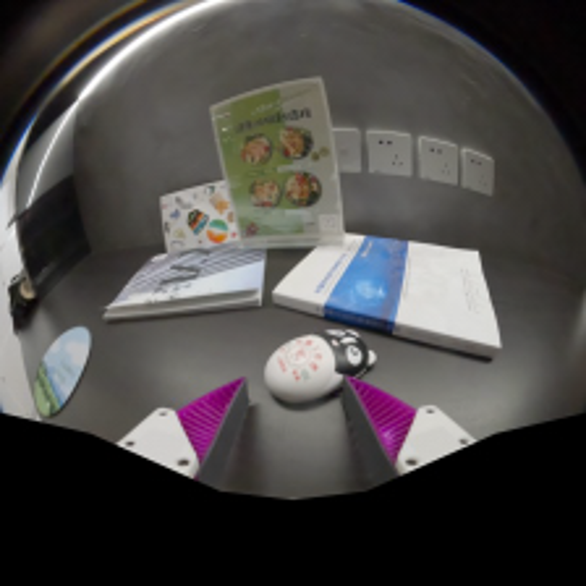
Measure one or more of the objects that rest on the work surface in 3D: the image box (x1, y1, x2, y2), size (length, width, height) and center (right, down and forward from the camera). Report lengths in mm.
white panda figurine: [264, 330, 377, 403], [92, 42, 51], [24, 67, 187] mm

